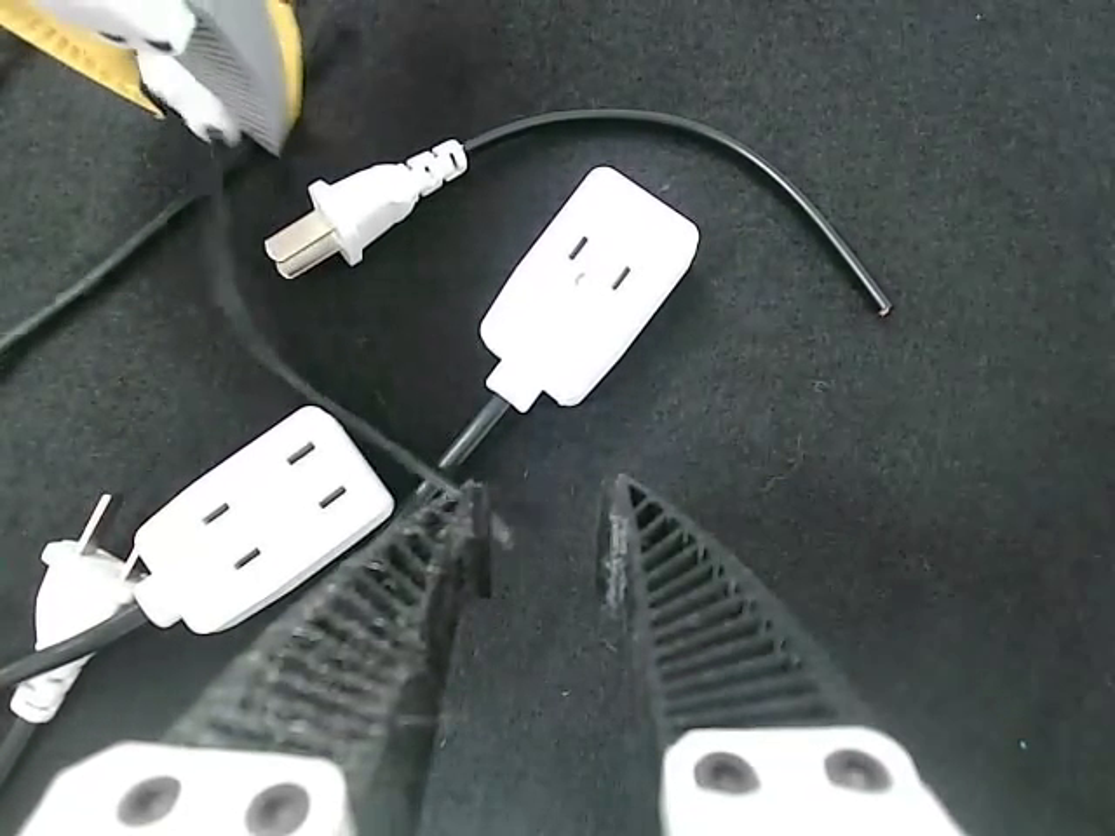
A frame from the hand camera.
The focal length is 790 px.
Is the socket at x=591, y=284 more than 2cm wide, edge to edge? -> yes
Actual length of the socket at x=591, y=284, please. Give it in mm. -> 56
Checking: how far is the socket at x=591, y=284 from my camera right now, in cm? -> 17.4
